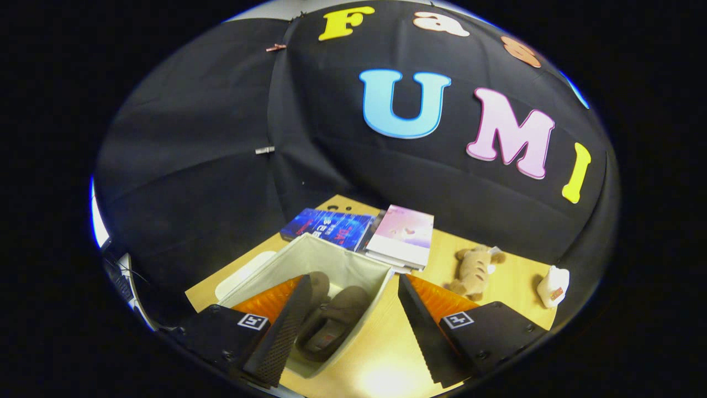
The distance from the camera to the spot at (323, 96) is 27.4 inches.
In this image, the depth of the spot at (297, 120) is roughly 32.5 inches.
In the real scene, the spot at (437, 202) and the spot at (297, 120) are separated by 32.5 inches, point to point.
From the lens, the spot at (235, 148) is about 27.5 inches away.
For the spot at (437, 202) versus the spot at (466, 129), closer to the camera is the spot at (466, 129).
